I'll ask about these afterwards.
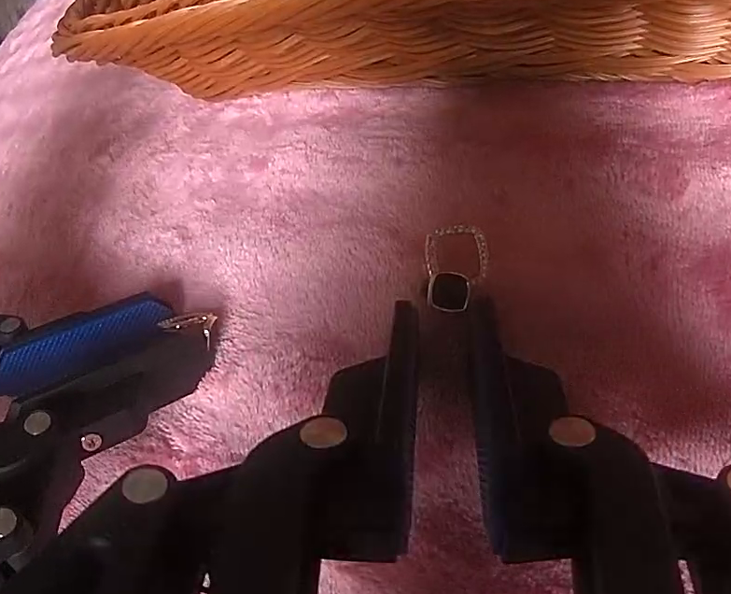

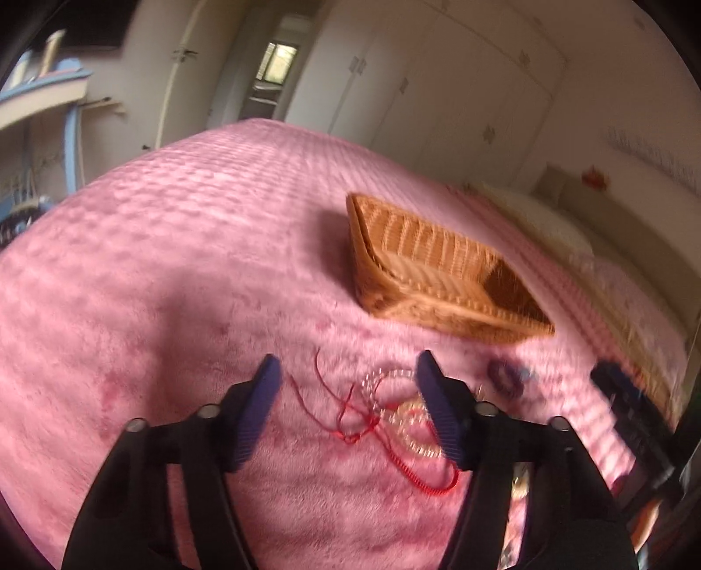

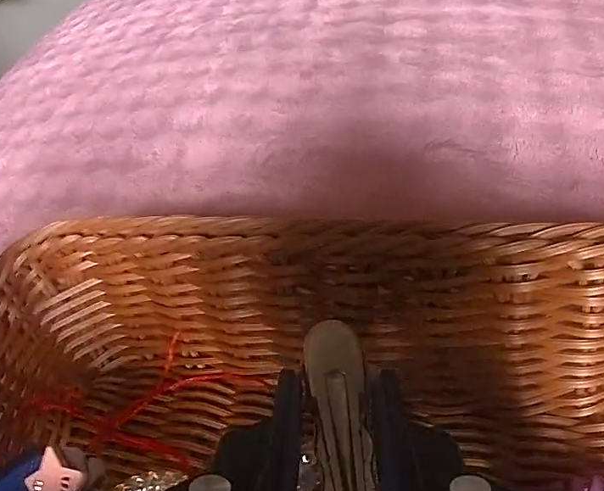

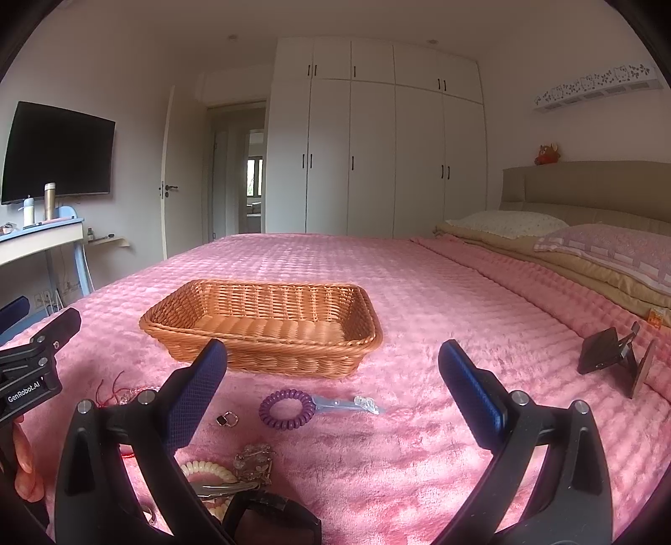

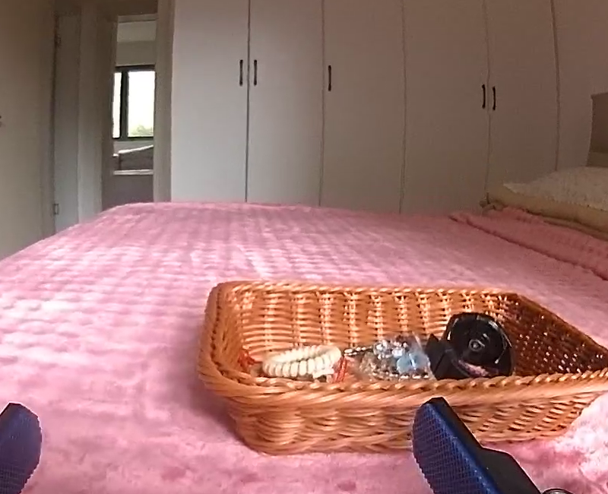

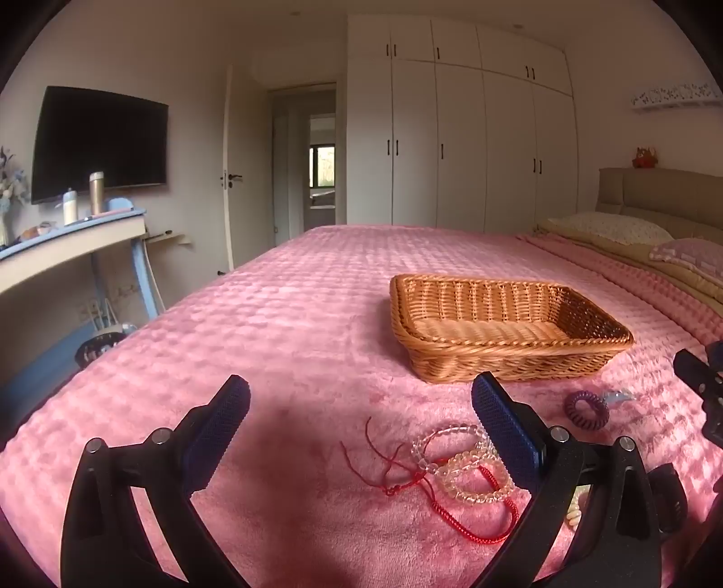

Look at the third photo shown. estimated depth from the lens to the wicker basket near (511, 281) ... 14.1 centimetres.
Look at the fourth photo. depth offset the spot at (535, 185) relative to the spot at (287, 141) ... -76.8 centimetres.
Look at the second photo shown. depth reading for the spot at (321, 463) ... 13.1 centimetres.
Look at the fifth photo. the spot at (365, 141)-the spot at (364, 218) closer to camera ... The spot at (364, 218).
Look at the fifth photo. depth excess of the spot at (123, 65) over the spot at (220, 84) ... 187.4 centimetres.
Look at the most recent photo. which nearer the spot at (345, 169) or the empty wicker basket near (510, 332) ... The empty wicker basket near (510, 332).
